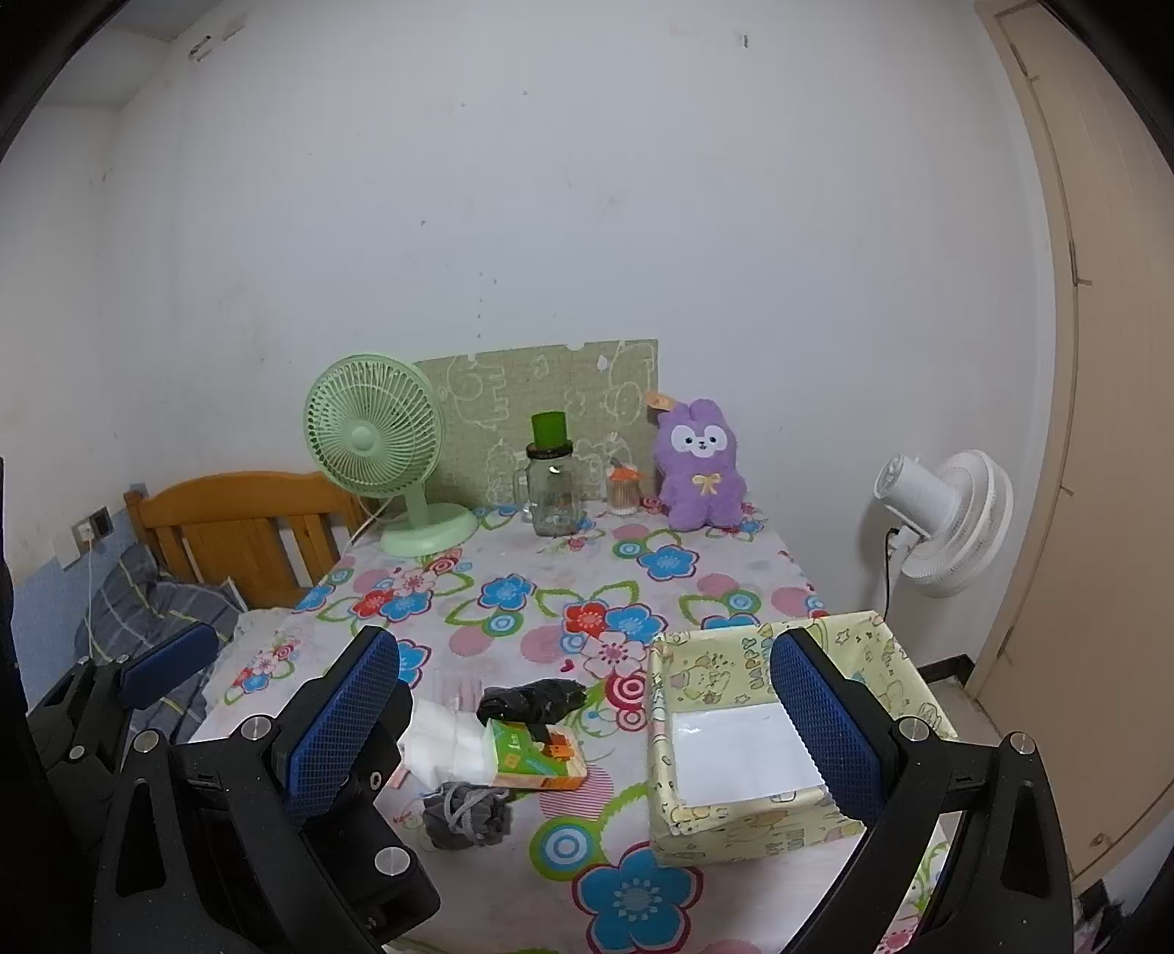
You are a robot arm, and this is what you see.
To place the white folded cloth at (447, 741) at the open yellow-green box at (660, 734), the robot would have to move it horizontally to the right in the image.
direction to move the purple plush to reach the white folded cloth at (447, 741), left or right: left
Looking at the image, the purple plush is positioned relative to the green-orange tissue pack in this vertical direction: up.
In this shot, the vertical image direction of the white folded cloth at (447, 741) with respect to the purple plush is down.
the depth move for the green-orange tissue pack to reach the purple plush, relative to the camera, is farther
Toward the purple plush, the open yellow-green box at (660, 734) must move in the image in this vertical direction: up.
